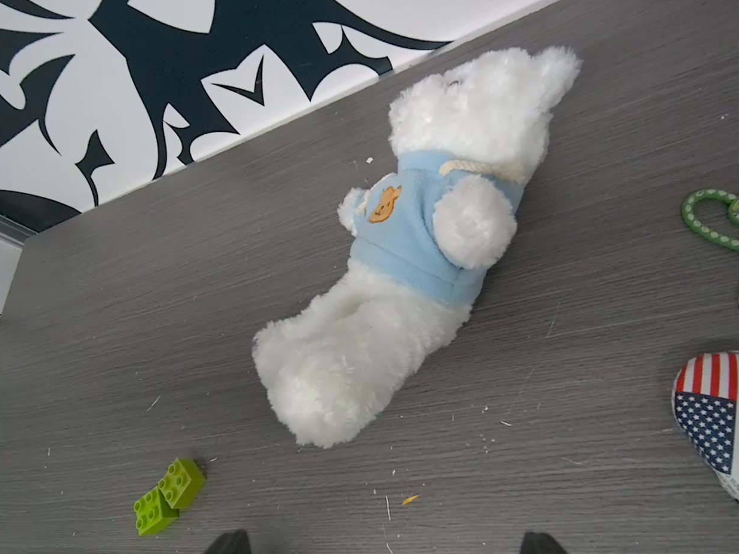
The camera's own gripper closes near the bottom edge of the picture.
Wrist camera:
**Would the hand remain short of the teddy bear at (399,284) following a 80 mm forward move along its axis? Reply YES or NO.**
YES.

**Relative to my fingertips, how far to the side is the teddy bear at (399,284)?**
Right: 3 mm.

